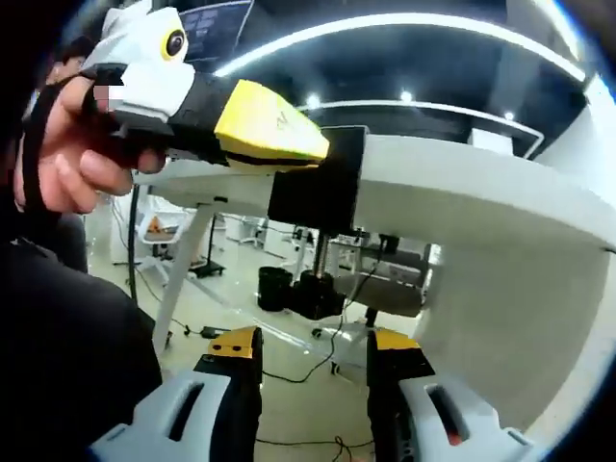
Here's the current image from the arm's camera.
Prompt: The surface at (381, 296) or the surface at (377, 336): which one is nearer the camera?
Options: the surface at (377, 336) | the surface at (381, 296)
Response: the surface at (377, 336)

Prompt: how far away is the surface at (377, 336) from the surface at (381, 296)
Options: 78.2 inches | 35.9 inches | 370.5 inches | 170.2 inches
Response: 35.9 inches

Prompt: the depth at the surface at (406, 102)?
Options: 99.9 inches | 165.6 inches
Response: 99.9 inches

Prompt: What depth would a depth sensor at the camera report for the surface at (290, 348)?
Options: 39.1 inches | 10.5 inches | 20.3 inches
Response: 39.1 inches

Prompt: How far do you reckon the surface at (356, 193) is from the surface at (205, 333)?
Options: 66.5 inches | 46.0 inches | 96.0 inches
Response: 46.0 inches

